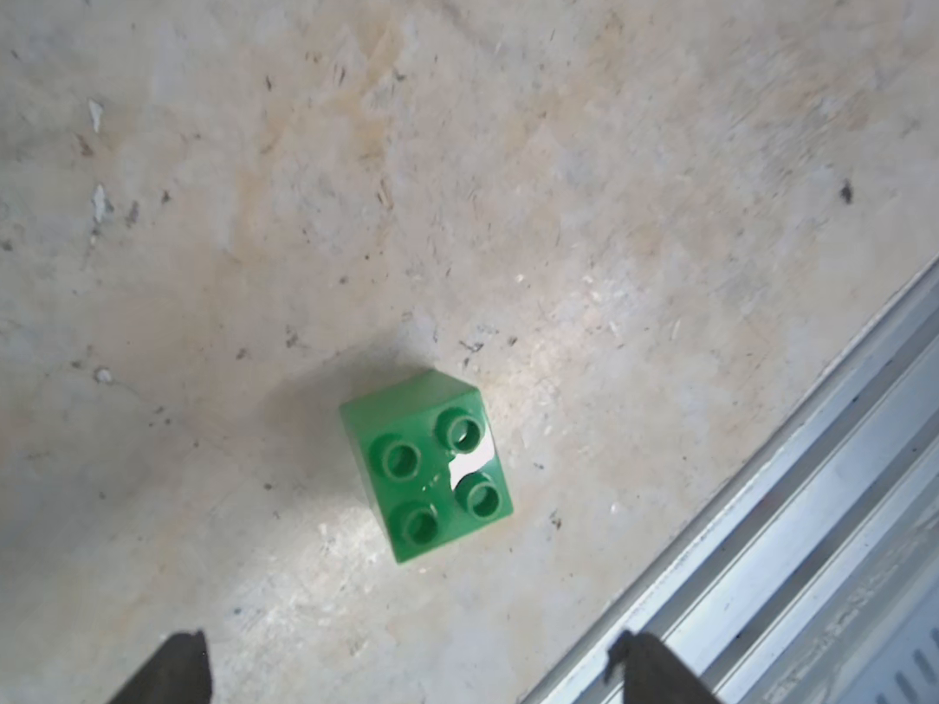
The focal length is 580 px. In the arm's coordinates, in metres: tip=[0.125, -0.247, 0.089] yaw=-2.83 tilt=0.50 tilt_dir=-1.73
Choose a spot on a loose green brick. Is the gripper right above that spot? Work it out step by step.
Loose green brick: pixel (426, 469)
Going straight down, the gripper lands at: (329, 496)
Offset right in the picture ≈ 0.017 m
Offset up in the picture ≈ 0.017 m
Picture right, in the arm's axes = (cos(yaw), sin(yaw)) = (cos(-2.83), sin(-2.83)) = (-0.952, -0.307)
Picture up, in the arm's axes = (-sin(yaw), cos(yaw)) = (0.307, -0.952)
Move = offset right × picture right + offset up × picture up = 0.017 × (-0.952, -0.307) + 0.017 × (0.307, -0.952) = (-0.011, -0.021) m
Goal = tip + move = (0.125, -0.247) + (-0.011, -0.021) = (0.114, -0.268) m
Length of the move = √((-0.011)² + (-0.021)²) = 0.024 m
Lined up (within 0.02 m)? 0.024 ≥ 0.02, so no
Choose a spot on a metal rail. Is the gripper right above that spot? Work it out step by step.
Metal rail: pixel (894, 491)
Going straight down, the gripper lands at: (329, 496)
Offset right in the picture ≈ 0.212 m
Offset up in the picture ≈ -0.015 m
Picture right, in the arm's axes = (cos(yaw), sin(yaw)) = (cos(-2.83), sin(-2.83)) = (-0.952, -0.307)
Picture up, in the arm's axes = (-sin(yaw), cos(yaw)) = (0.307, -0.952)
Move = offset right × picture right + offset up × picture up = 0.212 × (-0.952, -0.307) + (-0.015) × (0.307, -0.952) = (-0.206, -0.051) m
Goal = tip + move = (0.125, -0.247) + (-0.206, -0.051) = (-0.081, -0.298) m
Length of the move = √((-0.206)² + (-0.051)²) = 0.212 m
Lined up (within 0.02 m)? 0.212 ≥ 0.02, so no
